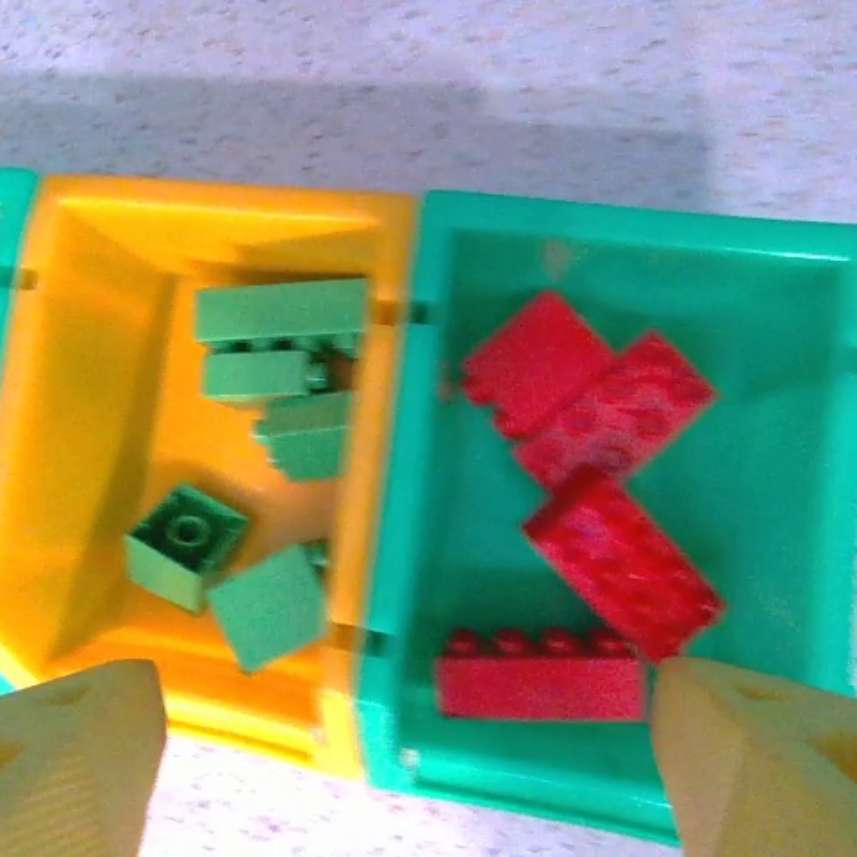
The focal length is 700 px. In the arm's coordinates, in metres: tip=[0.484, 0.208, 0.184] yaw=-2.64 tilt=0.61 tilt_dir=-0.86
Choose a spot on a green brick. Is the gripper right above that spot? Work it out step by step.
Green brick: at (238, 375)
Where the gripper would land: (472, 591)
Gap right in the image ≈ -0.078 m
Gap up in the image ≈ 0.077 m
Image right, in the arm's axes = (cos(yaw), sin(yaw)) = (cos(-2.64), sin(-2.64)) = (-0.877, -0.481)
Image up, in the arm's axes = (-sin(yaw), cos(yaw)) = (0.481, -0.877)
Move = gap right · image right + gap up · image up = -0.078 · (-0.877, -0.481) + 0.077 · (0.481, -0.877) = (0.105, -0.030) m
Goal = tip + move = (0.484, 0.208) + (0.105, -0.030) = (0.589, 0.178) m
Length of the move = √(0.105² + (-0.030)²) = 0.109 m
Lined up (within 0.02 m)? 0.109 ≥ 0.02, so no
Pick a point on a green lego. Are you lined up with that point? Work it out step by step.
Green lego: at (177, 549)
Where the gripper would land: (472, 591)
Gap right in the image ≈ -0.104 m
Gap up in the image ≈ 0.016 m
Image right, in the arm's axes = (cos(yaw), sin(yaw)) = (cos(-2.64), sin(-2.64)) = (-0.877, -0.481)
Image up, in the arm's axes = (-sin(yaw), cos(yaw)) = (0.481, -0.877)
Move = gap right · image right + gap up · image up = -0.104 · (-0.877, -0.481) + 0.016 · (0.481, -0.877) = (0.099, 0.036) m
Goal = tip + move = (0.484, 0.208) + (0.099, 0.036) = (0.583, 0.244) m
Length of the move = √(0.099² + 0.036²) = 0.105 m
Lined up (within 0.02 m)? 0.105 ≥ 0.02, so no
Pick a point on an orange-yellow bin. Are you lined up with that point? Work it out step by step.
Orange-yellow bin: at (102, 418)
Where the gripper would land: (472, 591)
Gap right in the image ≈ -0.131 m
Gap up in the image ≈ 0.064 m
Image right, in the arm's axes = (cos(yaw), sin(yaw)) = (cos(-2.64), sin(-2.64)) = (-0.877, -0.481)
Image up, in the arm's axes = (-sin(yaw), cos(yaw)) = (0.481, -0.877)
Move = gap right · image right + gap up · image up = -0.131 · (-0.877, -0.481) + 0.064 · (0.481, -0.877) = (0.146, 0.007) m
Goal = tip + move = (0.484, 0.208) + (0.146, 0.007) = (0.630, 0.215) m
Length of the move = √(0.146² + 0.007²) = 0.146 m
Lined up (within 0.02 m)? 0.146 ≥ 0.02, so no
